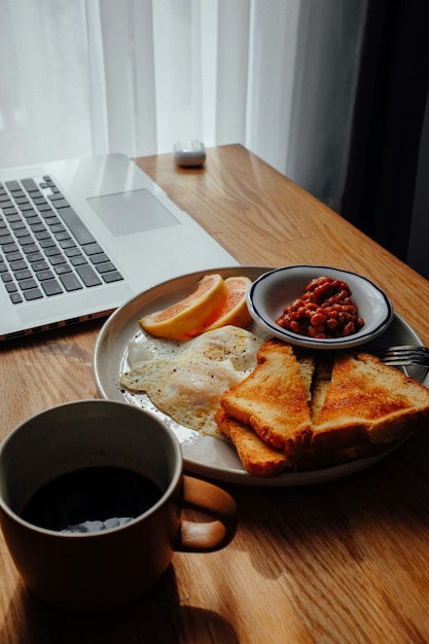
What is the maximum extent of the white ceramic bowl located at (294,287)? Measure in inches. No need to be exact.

5

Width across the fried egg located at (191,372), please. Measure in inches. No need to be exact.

4

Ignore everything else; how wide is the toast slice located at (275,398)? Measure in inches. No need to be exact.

3

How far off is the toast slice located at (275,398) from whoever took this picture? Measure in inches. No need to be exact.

28

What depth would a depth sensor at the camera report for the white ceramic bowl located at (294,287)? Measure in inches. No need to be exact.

34

